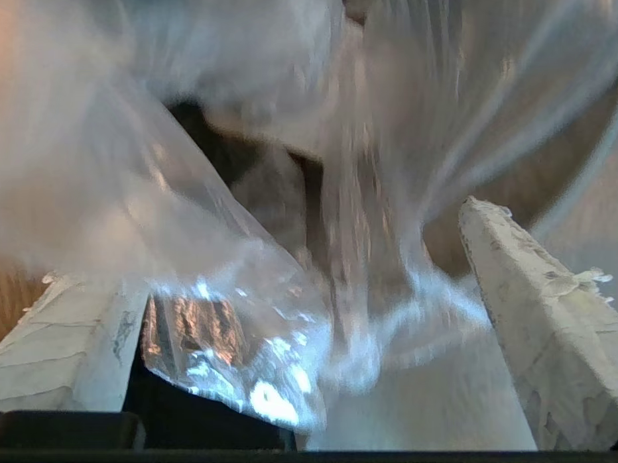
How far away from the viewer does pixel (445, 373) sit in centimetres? In camera coordinates, pixel (445, 373) has a depth of 72.1cm.
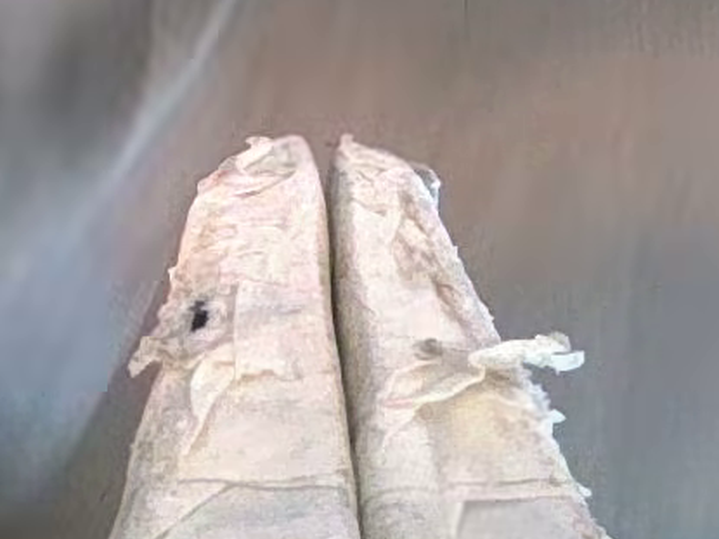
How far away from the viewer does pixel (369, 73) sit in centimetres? In camera coordinates, pixel (369, 73) has a depth of 61.6cm.
